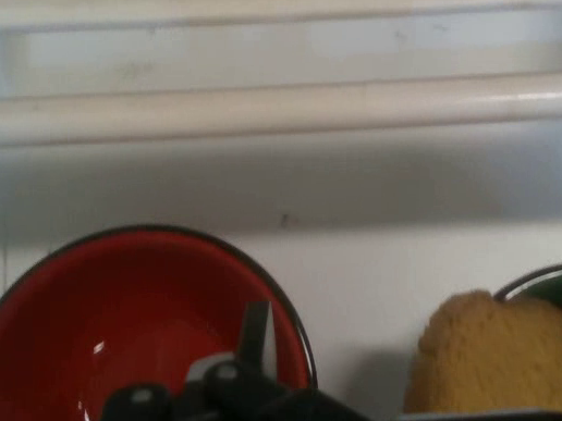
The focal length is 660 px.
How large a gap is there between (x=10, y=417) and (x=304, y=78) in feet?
0.785

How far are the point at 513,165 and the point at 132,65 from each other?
9.14 inches

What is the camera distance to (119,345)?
34.7 cm

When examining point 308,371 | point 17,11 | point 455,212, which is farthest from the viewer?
point 455,212

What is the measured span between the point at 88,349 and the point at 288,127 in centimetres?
16.7

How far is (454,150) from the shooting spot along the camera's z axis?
38.2 centimetres

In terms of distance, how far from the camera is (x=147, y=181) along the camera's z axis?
1.239 ft

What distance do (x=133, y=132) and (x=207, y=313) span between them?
0.117 m

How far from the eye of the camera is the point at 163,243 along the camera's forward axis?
12.36 inches

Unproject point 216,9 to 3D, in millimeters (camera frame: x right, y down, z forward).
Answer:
(-23, -71, 232)

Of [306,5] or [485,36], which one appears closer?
[306,5]

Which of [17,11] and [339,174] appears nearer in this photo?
[17,11]

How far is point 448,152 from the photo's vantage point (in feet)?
1.254

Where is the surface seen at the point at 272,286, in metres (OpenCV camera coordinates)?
(-0.004, 0.035, 0.300)

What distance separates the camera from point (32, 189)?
0.376 m

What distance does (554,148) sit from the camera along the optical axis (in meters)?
0.382

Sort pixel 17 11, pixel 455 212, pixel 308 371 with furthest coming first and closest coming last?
pixel 455 212 > pixel 308 371 > pixel 17 11

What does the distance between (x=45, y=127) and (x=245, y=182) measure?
0.137 meters

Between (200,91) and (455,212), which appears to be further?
(455,212)

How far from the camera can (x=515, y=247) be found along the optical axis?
367mm

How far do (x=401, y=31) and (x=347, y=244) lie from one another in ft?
0.456

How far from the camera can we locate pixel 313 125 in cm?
26.7

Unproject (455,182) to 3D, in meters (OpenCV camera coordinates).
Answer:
(0.101, -0.016, 0.377)
